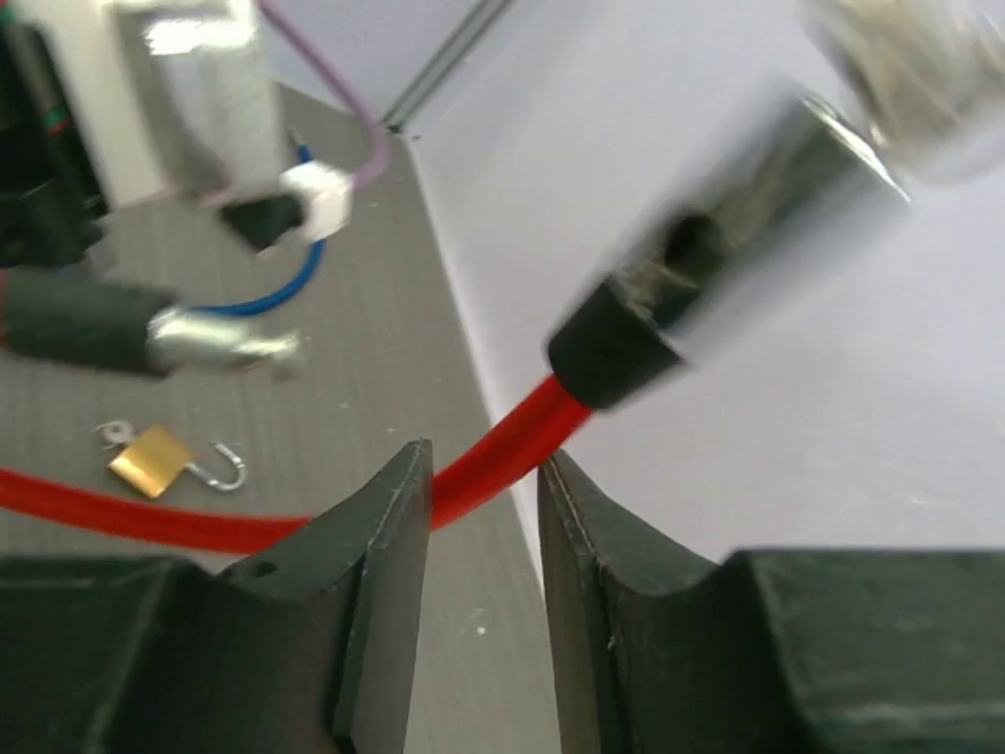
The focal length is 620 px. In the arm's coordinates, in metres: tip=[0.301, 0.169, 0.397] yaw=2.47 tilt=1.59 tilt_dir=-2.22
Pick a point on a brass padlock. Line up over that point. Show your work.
Brass padlock: pixel (154, 456)
Going straight down, the gripper lands at: (17, 727)
Offset right in the image ≈ 0.004 m
Offset up in the image ≈ 0.175 m
Image right, in the arm's axes = (cos(yaw), sin(yaw)) = (cos(2.47), sin(2.47)) = (-0.783, 0.622)
Image up, in the arm's axes = (-sin(yaw), cos(yaw)) = (-0.622, -0.783)
Move = offset right × image right + offset up × image up = 0.004 × (-0.783, 0.622) + 0.175 × (-0.622, -0.783) = (-0.112, -0.135) m
Goal = tip + move = (0.301, 0.169) + (-0.112, -0.135) = (0.189, 0.034) m
Length of the move = √((-0.112)² + (-0.135)²) = 0.175 m
Lined up before moving (within 0.02 m)? 0.175 ≥ 0.02, so no
